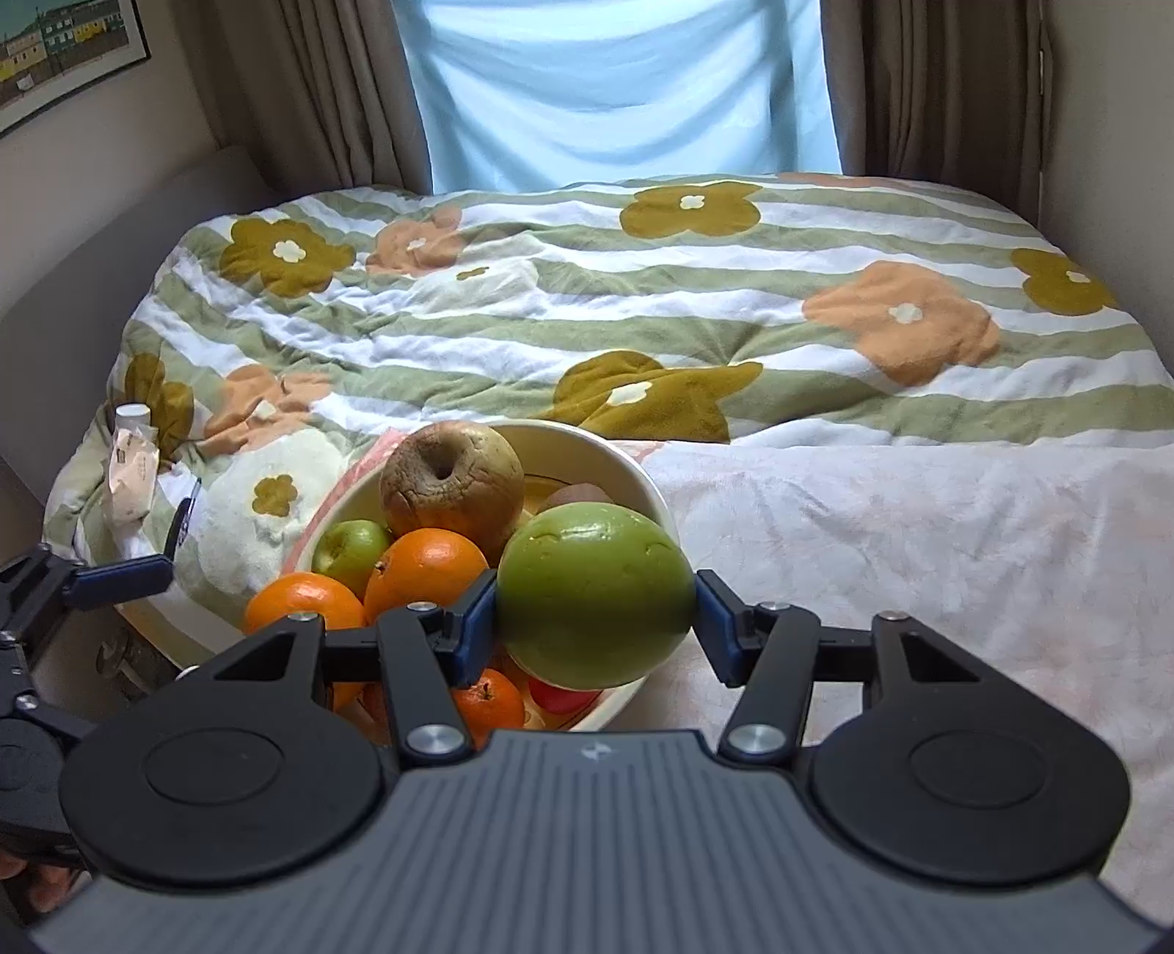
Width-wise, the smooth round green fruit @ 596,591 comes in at 5 centimetres.
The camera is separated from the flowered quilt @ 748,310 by 72 centimetres.
